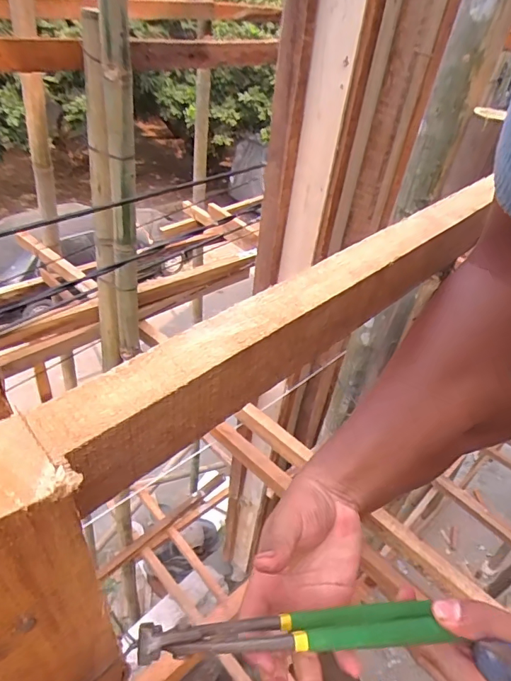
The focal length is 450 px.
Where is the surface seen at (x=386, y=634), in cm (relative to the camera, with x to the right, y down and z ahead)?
(8.3, 18.6, 28.3)

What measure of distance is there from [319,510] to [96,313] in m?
1.15

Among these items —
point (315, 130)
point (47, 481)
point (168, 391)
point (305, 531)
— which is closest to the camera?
point (47, 481)

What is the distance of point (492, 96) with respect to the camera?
58.6cm

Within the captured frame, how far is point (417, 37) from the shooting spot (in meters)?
0.97

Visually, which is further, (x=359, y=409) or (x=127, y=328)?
(x=127, y=328)

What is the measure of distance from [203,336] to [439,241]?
256mm

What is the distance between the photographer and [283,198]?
107.4 centimetres

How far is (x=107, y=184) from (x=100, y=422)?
1038mm

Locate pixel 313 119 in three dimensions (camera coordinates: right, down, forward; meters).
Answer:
(0.129, -0.489, 0.989)

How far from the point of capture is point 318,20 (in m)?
0.91

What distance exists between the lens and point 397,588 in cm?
98.7

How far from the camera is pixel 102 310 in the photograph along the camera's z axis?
1.28 meters

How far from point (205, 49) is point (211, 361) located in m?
1.12

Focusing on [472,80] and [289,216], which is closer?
[472,80]

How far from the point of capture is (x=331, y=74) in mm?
916

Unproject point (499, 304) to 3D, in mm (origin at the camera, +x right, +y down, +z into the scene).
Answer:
(197, -29, 362)

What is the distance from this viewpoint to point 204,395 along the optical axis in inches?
9.78

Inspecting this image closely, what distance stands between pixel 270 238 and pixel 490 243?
874mm

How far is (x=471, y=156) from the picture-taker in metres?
0.61

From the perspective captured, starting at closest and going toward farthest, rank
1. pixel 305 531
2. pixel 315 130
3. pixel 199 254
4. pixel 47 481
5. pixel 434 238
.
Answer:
pixel 47 481 < pixel 305 531 < pixel 434 238 < pixel 315 130 < pixel 199 254

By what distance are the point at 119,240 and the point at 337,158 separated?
602 millimetres

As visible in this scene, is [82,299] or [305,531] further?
[82,299]
